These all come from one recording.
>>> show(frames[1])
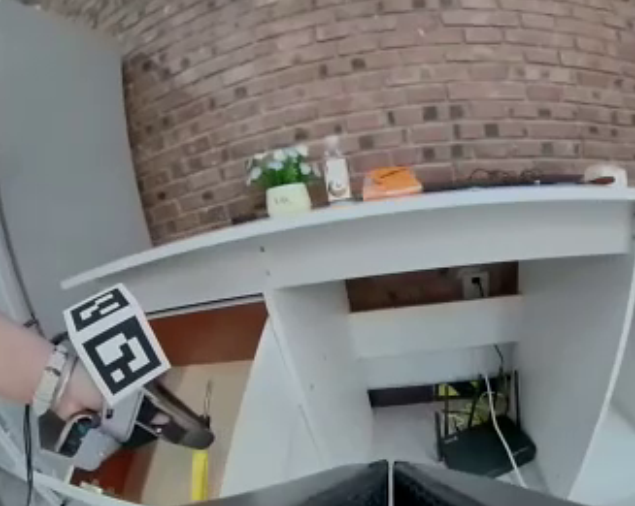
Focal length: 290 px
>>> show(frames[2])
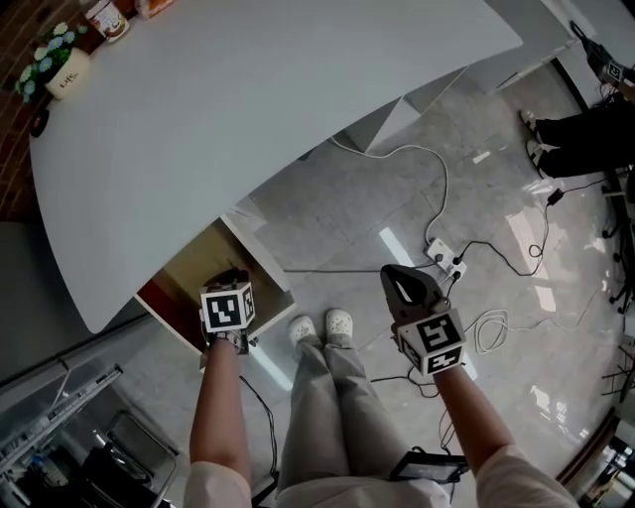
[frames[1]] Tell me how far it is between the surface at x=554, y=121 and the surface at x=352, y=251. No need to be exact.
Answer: roughly 33 inches
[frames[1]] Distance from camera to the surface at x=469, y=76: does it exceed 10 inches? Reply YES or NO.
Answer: YES
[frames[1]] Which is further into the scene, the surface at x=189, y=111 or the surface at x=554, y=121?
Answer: the surface at x=189, y=111
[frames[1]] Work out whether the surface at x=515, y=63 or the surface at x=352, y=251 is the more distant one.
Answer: the surface at x=515, y=63
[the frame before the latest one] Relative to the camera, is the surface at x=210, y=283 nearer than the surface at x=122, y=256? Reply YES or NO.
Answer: YES
